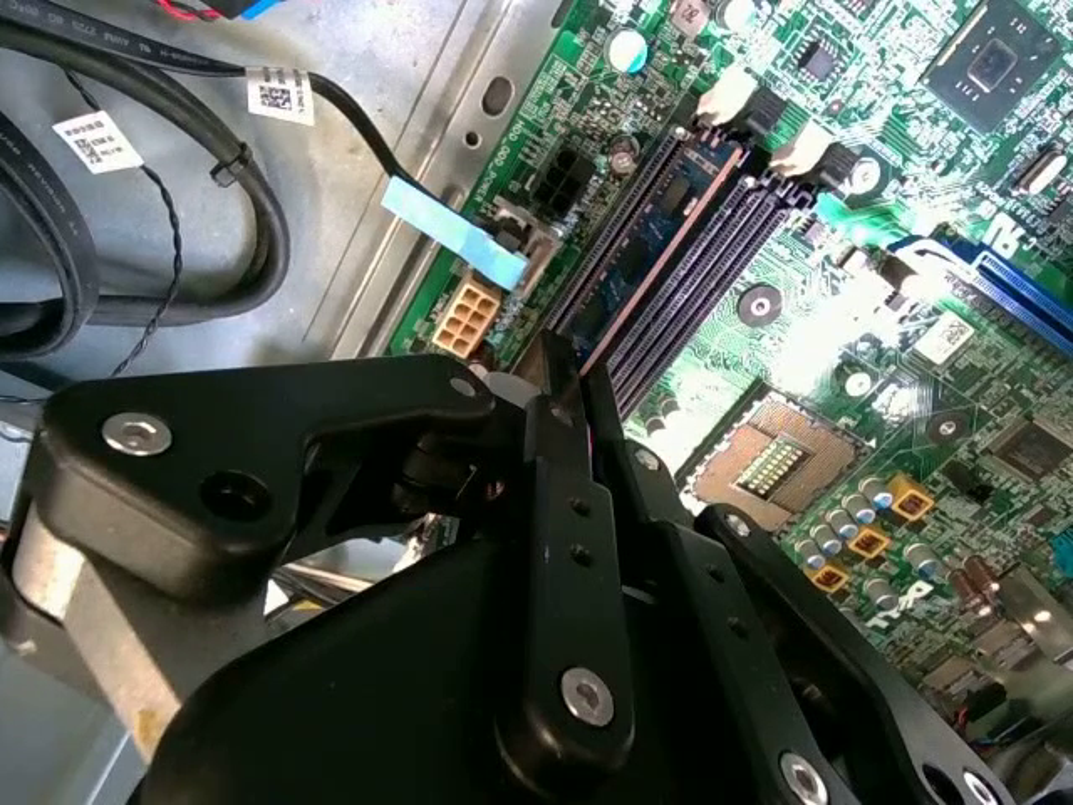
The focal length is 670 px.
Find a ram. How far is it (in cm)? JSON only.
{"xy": [659, 220], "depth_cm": 16.0}
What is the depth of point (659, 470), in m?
0.127
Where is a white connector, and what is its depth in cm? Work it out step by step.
Location: (468, 312)
Edges: (446, 305), (486, 328)
Apparent size = sqrt((486 - 446)^2 + (328 - 305)^2) = 46 px
Real size: about 1.2 cm
Distance from the camera = focal length * real size / apparent size = 670 * 1.2 / 46 = 17.5 cm
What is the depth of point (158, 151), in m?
0.163
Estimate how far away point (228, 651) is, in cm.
6.4
